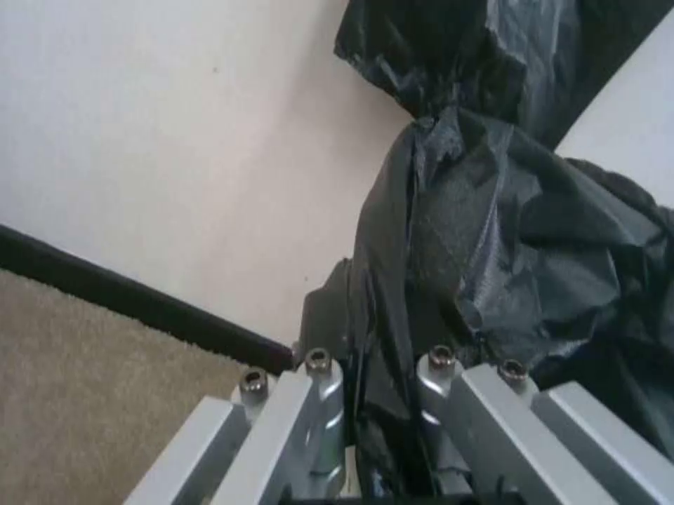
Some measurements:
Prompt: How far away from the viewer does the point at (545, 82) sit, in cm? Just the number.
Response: 38.3

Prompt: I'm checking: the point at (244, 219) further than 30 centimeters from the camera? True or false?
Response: True.

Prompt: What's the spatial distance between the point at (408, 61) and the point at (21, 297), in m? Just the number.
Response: 0.553

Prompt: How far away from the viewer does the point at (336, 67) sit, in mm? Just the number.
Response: 393

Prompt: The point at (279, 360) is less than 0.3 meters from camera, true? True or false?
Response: False.

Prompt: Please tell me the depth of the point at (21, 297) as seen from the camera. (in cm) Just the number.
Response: 46.5

